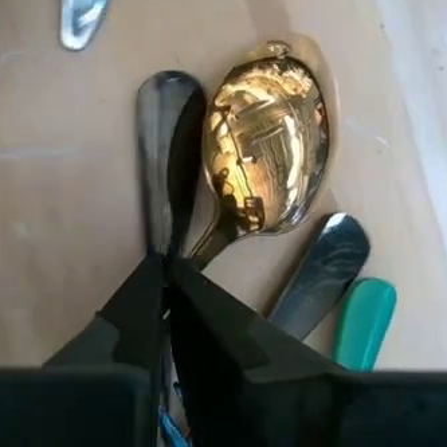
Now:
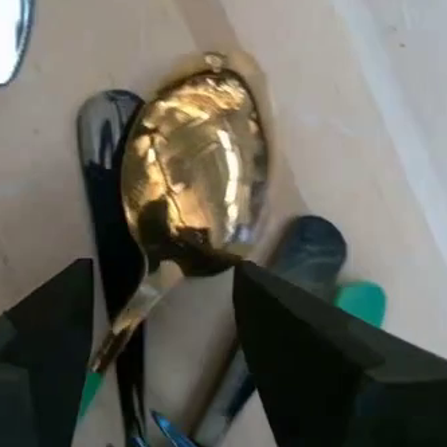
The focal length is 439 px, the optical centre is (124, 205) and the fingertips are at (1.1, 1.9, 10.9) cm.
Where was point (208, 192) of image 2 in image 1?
[273, 171]
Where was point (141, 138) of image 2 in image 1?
[214, 114]
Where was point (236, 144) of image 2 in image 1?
[301, 131]
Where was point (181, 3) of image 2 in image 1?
out of view
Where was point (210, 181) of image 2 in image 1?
[275, 162]
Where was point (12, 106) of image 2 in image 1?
[81, 73]
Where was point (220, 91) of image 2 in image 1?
[287, 77]
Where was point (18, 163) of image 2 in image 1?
[80, 127]
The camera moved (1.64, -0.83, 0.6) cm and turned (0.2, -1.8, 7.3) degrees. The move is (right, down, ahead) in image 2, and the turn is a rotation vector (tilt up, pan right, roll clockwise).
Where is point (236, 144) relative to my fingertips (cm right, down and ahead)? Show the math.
Same point in image 1: (301, 131)
Lens distortion: small
Without the rotation = (301, 131) rotated by (-0.2, 1.8, -7.3) degrees = (306, 109)
Disparity in x = 306 - 236 = 70 px
Pixels from centre = 306 - 124 = 182 px
Depth = (focal length · move right - pixels from centre · move ahead) / disparity = (439 · 1.64 - 182 · 0.6) / 70 = (719.96 - 109.2) / 70 = 610.76 / 70 = 8.7 cm
Right of the camera = (x - centre x) · depth / focal length = (236 - 124) · 8.7 / 439 = 2.2 cm
Down from the camera = (y - centre y) · depth / focal length = (144 - 205) · 8.7 / 439 = -1.2 cm
From the fingertips = (right, down, depth) - fingertips = (2.2, -1.2, 8.7) - (1.1, 1.9, 10.9) = (1.1, -3.1, -2.2) cm
Between the fingers? no
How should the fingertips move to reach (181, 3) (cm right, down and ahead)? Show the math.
Same point in image 1: out of view, so can't triangulate
Estimated depth ≈ 11.9 cm
Right of the camera = (x - centre x) · depth / focal length = (181 - 124) · 11.9 / 439 = 1.5 cm
Down from the camera = (y - centre y) · depth / focal length = (3 - 205) · 11.9 / 439 = -5.5 cm
From the fingertips = (right, down, depth) - fingertips = (1.5, -5.5, 11.9) - (1.1, 1.9, 10.9) = (0.4, -7.4, 1.0) cm
Between the fingers? no
